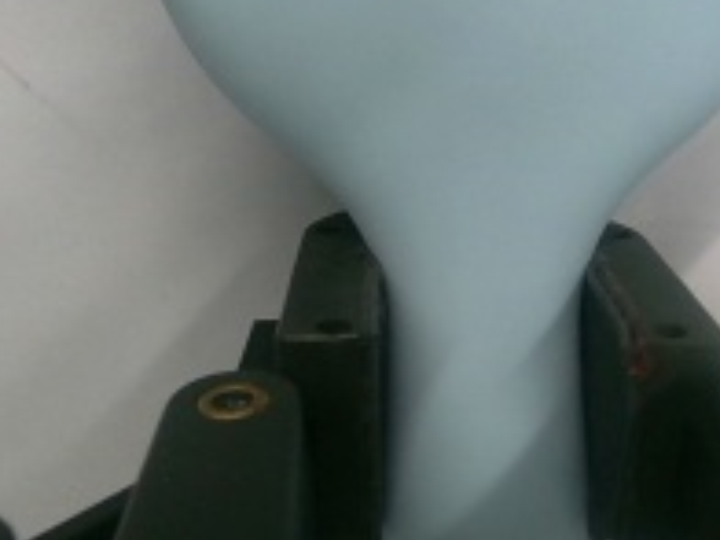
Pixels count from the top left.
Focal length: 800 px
Question: Range to the surface at (435,258)?
1) 0.083 m
2) 0.053 m
Answer: 1) 0.083 m

Question: Range to the surface at (534,530)?
1) 0.080 m
2) 0.139 m
3) 0.414 m
4) 0.240 m
Answer: 1) 0.080 m

Question: Range to the surface at (295,189)?
1) 0.055 m
2) 0.080 m
3) 0.116 m
Answer: 3) 0.116 m

Question: Range to the surface at (108,86)?
1) 0.120 m
2) 0.224 m
Answer: 1) 0.120 m

Question: Range to the surface at (490,380)?
1) 0.129 m
2) 0.083 m
3) 0.053 m
4) 0.034 m
Answer: 2) 0.083 m

Question: Range to the surface at (361,464)?
1) 0.038 m
2) 0.078 m
3) 0.161 m
4) 0.018 m
Answer: 2) 0.078 m

Question: How far do you reckon the surface at (435,258) is from the surface at (108,86)?
1) 0.038 m
2) 0.023 m
3) 0.063 m
4) 0.105 m
Answer: 3) 0.063 m

Question: What's the z-distance of the surface at (53,108) from the camera?
1) 0.120 m
2) 0.073 m
3) 0.044 m
Answer: 1) 0.120 m

